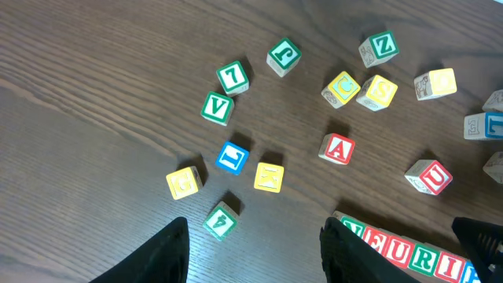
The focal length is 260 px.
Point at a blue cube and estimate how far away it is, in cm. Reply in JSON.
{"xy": [233, 157], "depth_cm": 29.3}
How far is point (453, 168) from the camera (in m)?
0.325
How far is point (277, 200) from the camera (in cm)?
32.2
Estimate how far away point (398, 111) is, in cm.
32.9
